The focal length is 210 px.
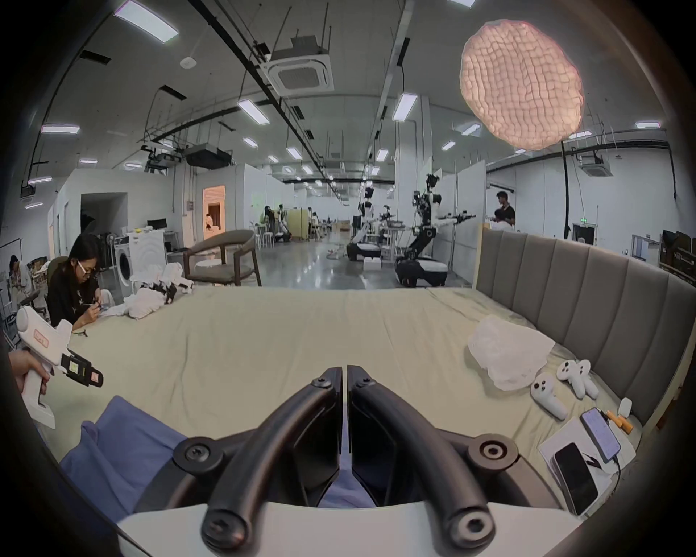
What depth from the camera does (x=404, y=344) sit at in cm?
55.7

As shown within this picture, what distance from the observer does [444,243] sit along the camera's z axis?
11.688 feet

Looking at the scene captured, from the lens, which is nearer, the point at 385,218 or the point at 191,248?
the point at 191,248

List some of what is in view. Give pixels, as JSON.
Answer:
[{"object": "padded headboard", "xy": [588, 300]}, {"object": "shirt", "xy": [121, 449]}]

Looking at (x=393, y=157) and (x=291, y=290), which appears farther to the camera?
(x=393, y=157)

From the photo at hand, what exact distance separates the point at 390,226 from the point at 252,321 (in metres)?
3.753

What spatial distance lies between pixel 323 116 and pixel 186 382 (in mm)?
7664

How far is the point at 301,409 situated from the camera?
6.6 centimetres

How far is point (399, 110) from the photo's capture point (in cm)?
333.8

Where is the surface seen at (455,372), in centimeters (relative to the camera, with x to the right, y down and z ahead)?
(26.3, 22.9, 42.7)

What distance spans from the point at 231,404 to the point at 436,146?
8.035 metres

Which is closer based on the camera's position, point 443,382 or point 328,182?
point 443,382

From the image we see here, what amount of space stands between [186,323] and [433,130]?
7.657 meters

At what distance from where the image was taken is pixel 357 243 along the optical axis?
4.196 metres

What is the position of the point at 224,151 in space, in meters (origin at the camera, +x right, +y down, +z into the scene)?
(-4.262, -4.392, 5.375)

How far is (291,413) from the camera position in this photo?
63 mm

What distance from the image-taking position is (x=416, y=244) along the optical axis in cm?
261.1

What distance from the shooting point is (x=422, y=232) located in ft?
8.383
